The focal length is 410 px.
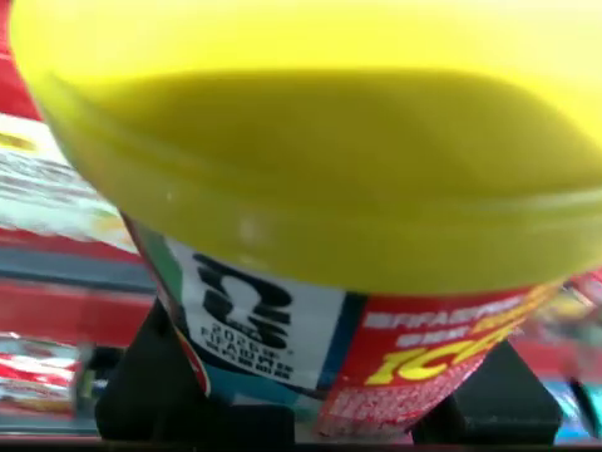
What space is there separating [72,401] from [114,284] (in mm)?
306

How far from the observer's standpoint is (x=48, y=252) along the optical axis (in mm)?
287

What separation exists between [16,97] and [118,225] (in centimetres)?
10.0

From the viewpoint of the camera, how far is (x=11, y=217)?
0.849 ft

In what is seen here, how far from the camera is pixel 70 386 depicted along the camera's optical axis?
493mm

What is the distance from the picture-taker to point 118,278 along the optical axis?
0.987 feet

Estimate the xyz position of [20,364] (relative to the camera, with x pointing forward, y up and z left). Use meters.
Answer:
(0.486, -0.171, 0.346)

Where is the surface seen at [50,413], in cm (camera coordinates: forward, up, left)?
(50.1, -23.8, 31.7)

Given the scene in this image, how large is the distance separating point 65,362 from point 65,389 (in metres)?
0.034

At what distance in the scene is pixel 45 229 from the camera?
26.9 centimetres

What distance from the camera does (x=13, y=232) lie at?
0.269m

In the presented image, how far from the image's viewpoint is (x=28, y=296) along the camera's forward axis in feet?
0.896

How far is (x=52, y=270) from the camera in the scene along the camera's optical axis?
0.285 metres

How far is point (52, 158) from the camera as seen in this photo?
0.741 ft

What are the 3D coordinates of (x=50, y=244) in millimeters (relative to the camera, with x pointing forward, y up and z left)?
(280, -13, 177)

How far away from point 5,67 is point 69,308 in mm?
169

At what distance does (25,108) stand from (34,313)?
0.153 m
